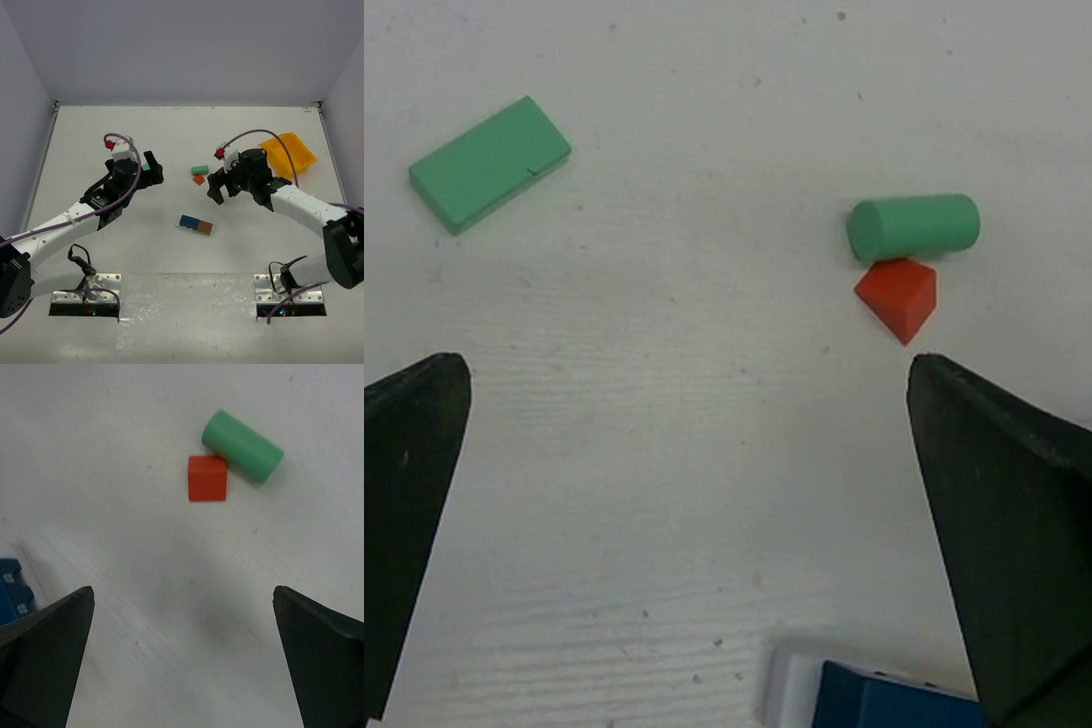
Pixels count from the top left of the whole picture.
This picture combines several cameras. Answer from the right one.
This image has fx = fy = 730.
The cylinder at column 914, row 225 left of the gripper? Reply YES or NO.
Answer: NO
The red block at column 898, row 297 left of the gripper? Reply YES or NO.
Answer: NO
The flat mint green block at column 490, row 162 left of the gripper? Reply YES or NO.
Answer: YES
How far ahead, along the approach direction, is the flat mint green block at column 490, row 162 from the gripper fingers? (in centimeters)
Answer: about 15.0 cm
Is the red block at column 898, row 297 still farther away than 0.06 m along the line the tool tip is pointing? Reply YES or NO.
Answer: YES
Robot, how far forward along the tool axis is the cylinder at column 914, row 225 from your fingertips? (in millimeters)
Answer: about 169 mm
